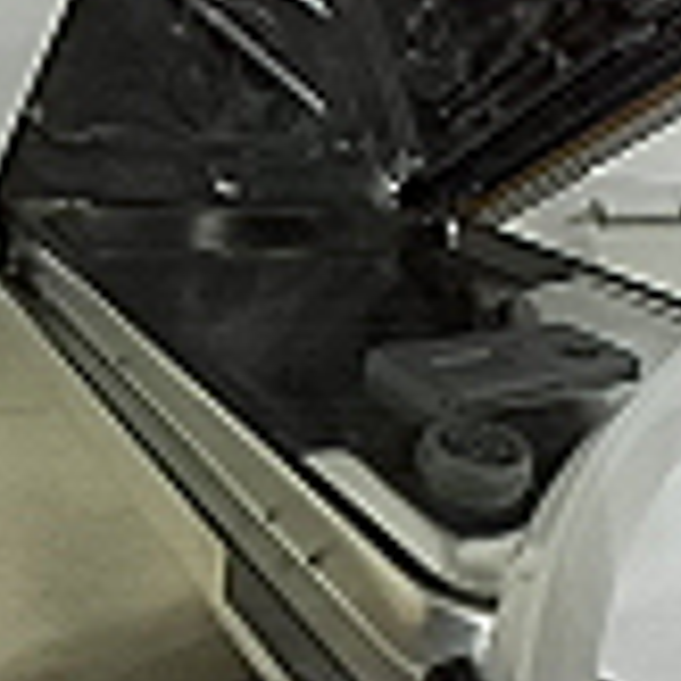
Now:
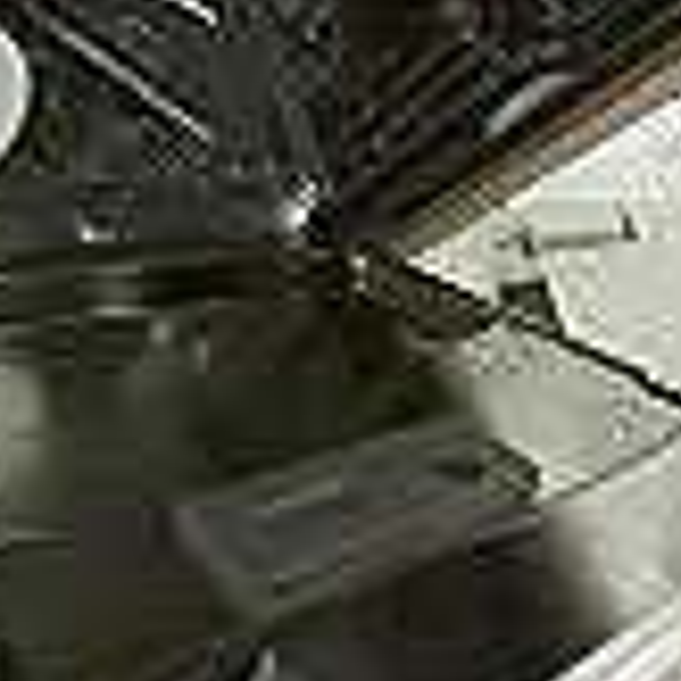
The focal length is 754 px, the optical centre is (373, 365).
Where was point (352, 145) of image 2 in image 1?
[446, 125]
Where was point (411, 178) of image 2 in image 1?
[496, 155]
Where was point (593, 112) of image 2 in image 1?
[680, 87]
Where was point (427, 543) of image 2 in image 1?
[566, 390]
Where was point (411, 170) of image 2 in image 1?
[503, 144]
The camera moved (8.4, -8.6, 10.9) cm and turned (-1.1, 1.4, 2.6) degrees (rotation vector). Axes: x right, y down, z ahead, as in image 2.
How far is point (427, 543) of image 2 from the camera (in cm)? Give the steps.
In image 1: (566, 390)
Lens distortion: small
Corrected for the turn = (566, 390) rotated by (1.1, -1.4, -2.6) degrees = (547, 367)
Disparity in y = 367 - 543 = -176 px
Pixels from centre = 367 - 365 = 2 px
Depth = (focal length · move down - pixels from centre · move ahead) / disparity = (754 · (-8.6) - 2 · 10.9) / (-176) = (-6484.4 - 21.8) / (-176) = -6506.2 / (-176) = 37.0 cm
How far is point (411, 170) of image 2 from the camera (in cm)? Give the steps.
In image 1: (503, 144)
Lens distortion: small
Corrected for the turn = (503, 144) rotated by (1.1, -1.4, -2.6) degrees = (474, 124)
Disparity in x = 474 - 411 = 63 px
Pixels from centre = 474 - 373 = 101 px
Depth = (focal length · move right - pixels from centre · move ahead) / disparity = (754 · 8.4 - 101 · 10.9) / 63 = (6333.6 - 1100.9) / 63 = 5232.7 / 63 = 83.1 cm
